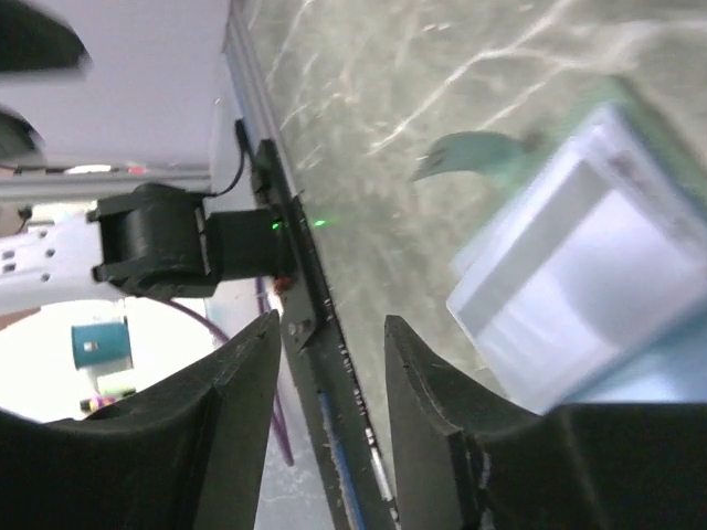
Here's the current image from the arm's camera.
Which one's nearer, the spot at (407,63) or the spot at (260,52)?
the spot at (407,63)
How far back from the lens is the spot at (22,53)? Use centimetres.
roughly 14.2 centimeters
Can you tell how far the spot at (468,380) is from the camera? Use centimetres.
roughly 9.1 centimeters
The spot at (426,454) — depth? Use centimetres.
roughly 6.7 centimeters
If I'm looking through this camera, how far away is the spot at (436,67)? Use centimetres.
roughly 22.9 centimeters
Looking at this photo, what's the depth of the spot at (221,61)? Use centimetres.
roughly 59.5 centimeters
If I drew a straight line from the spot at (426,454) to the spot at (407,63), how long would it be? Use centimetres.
roughly 22.8 centimeters
